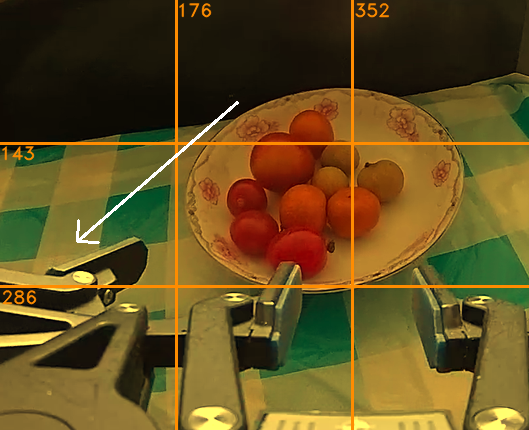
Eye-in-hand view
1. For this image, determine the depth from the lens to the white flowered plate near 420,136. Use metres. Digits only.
0.311
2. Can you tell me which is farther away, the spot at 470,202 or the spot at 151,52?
spot at 151,52
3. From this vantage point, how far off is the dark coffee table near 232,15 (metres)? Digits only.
0.339
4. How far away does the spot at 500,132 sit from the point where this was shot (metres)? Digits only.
0.326
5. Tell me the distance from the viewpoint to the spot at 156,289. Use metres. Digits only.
0.302
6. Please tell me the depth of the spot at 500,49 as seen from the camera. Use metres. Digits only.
0.337
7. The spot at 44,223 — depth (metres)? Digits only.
0.358
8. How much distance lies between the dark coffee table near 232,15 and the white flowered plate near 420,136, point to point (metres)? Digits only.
0.163
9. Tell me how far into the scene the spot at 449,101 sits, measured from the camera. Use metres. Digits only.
0.357
